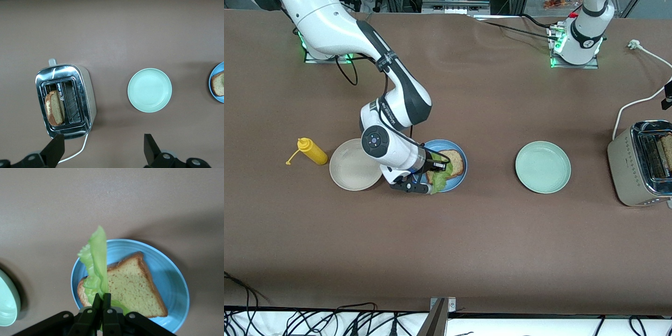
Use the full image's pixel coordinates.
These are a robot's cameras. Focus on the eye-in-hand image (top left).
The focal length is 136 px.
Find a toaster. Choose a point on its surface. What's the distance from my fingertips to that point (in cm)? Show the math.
Where the fingertips would meet: pixel (104, 136), depth ≈ 16.4 cm
Toaster: pixel (82, 94), depth ≈ 43.6 cm
Ahead = object depth - fingertip depth = 43.6 - 16.4 = 27.2 cm
Right of the fingertips ≈ -8.7 cm
Down from the fingertips ≈ -3.3 cm
Straight-line distance = sqrt(ahead^2 + right^2 + down^2) = sqrt(27.2^2 + (-8.7)^2 + (-3.3)^2) = 28.7 cm
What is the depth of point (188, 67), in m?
0.618
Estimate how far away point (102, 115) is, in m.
0.629
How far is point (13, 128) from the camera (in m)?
0.625
